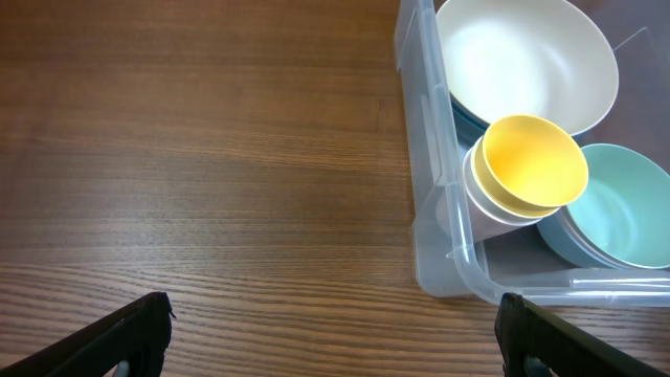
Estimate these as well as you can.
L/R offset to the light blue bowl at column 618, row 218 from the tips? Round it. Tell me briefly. About 29 centimetres to the right.
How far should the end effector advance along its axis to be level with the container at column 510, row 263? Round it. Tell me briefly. About 20 centimetres.
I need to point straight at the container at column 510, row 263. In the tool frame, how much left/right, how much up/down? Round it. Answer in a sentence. Shift 18 centimetres to the right and 14 centimetres down.
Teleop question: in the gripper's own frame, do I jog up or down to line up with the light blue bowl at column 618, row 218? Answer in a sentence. Move the gripper down.
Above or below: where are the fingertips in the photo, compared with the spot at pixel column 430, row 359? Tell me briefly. In the photo, the fingertips are above the spot at pixel column 430, row 359.
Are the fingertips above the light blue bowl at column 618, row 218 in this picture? No.
